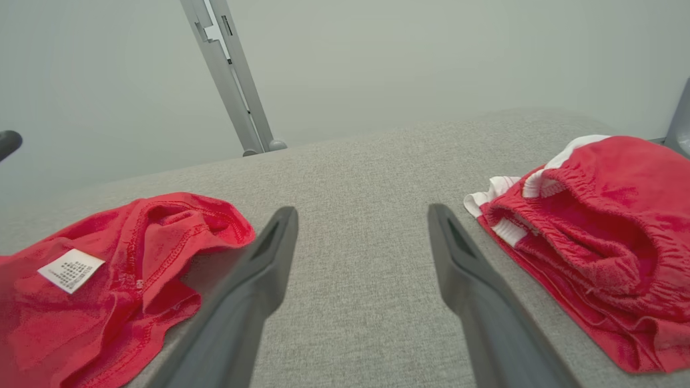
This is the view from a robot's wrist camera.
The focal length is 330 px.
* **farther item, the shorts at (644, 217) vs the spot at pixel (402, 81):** The spot at pixel (402, 81).
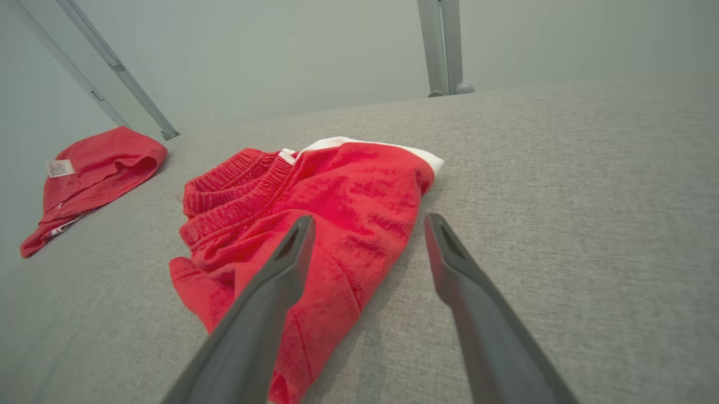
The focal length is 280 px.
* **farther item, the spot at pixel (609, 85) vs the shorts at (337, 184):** The spot at pixel (609, 85).
